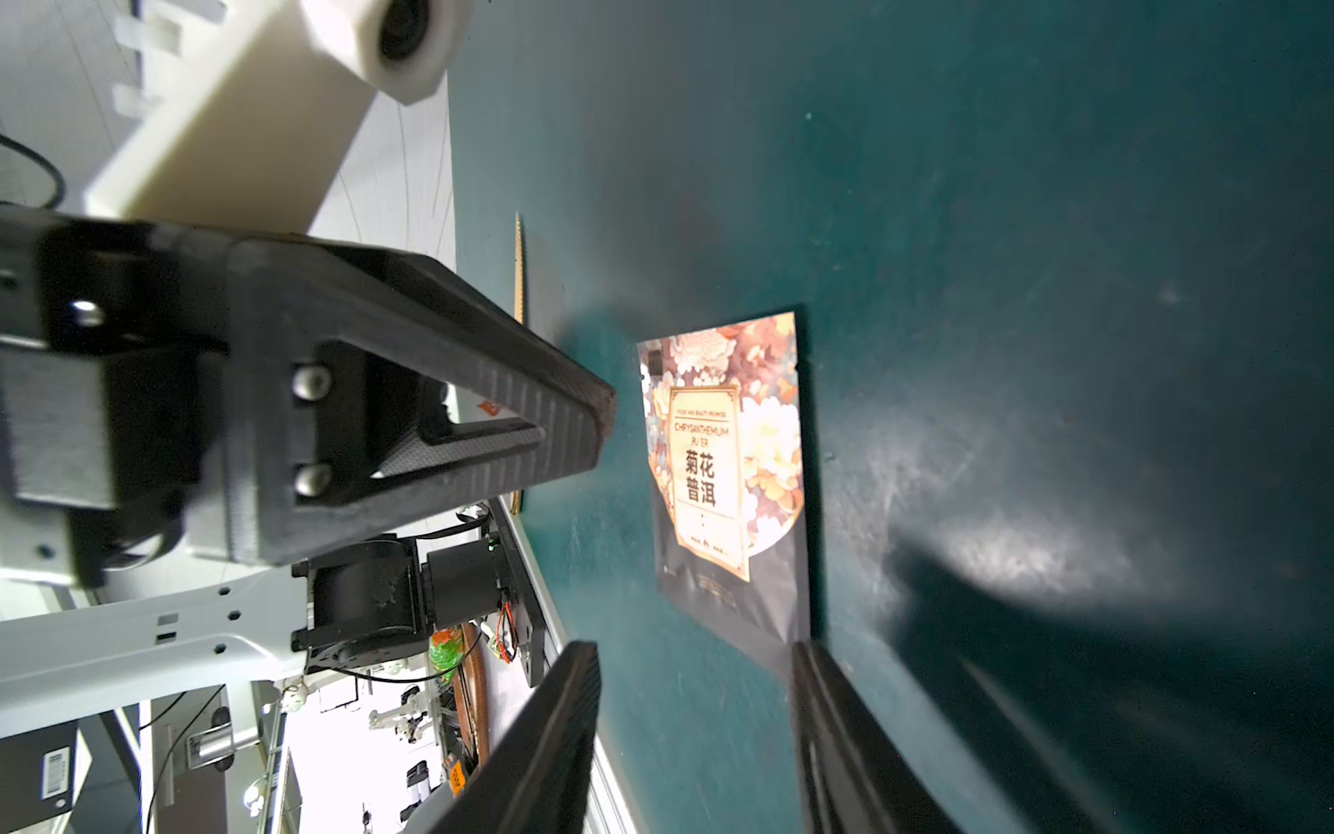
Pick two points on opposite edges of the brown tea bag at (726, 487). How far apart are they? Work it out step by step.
Actual size ≈ 9.1 cm
Edge pixels: (716, 328), (737, 645)
Size in the image = √((737 - 716)² + (645 - 328)²) = 318 px
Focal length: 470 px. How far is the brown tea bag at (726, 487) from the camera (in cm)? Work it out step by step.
Depth = focal length × actual size / size in the image = 470 × 9.1 / 318 = 13.4 cm
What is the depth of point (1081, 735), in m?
0.073
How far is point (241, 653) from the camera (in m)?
0.287
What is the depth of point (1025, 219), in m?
0.074
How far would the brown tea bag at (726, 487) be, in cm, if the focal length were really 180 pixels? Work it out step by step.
Depth = focal length × actual size / size in the image = 180 × 9.1 / 318 = 5.2 cm
